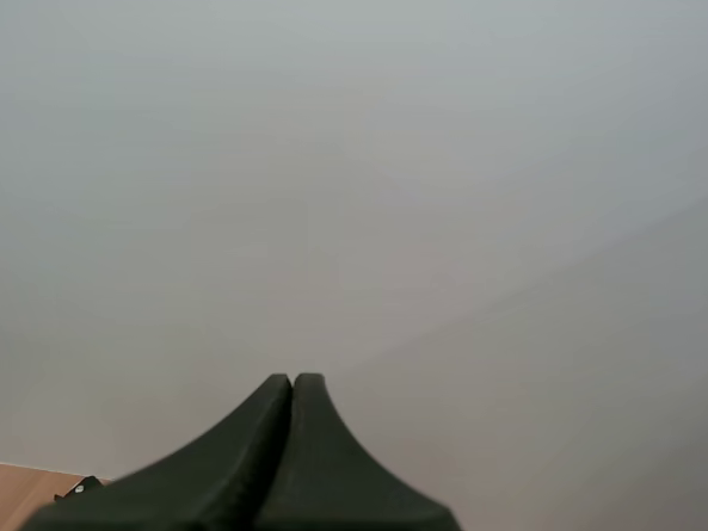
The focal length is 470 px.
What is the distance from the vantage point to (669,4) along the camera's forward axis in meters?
0.291

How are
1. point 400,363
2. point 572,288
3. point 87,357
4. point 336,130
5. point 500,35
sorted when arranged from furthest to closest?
point 87,357
point 400,363
point 572,288
point 336,130
point 500,35

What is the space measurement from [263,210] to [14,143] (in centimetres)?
22.3

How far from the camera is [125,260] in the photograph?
45.2cm

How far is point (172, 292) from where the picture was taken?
1.531 feet

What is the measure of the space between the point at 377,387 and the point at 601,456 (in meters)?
0.260

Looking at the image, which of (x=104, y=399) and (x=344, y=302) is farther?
(x=104, y=399)

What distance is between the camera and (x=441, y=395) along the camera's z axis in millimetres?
495

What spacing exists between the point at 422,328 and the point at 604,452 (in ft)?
0.856

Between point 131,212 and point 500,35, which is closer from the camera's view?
point 500,35

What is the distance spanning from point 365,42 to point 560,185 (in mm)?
181

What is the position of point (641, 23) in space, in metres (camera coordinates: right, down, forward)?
(0.184, -0.155, 0.297)

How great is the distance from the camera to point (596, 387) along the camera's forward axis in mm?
460

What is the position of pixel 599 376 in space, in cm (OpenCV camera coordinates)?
(24.0, 10.8, 45.2)

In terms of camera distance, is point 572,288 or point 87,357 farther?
point 87,357

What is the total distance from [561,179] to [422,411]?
0.288 metres

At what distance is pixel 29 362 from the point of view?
56.4 centimetres

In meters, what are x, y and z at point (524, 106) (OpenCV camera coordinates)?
(0.121, -0.113, 0.331)

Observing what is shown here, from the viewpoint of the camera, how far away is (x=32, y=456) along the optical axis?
0.686 metres

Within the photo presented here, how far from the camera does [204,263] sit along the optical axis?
0.439 metres

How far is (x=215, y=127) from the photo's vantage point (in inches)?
14.38

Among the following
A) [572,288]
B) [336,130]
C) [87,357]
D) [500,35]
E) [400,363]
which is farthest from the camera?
[87,357]

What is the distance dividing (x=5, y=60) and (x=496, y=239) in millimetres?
416
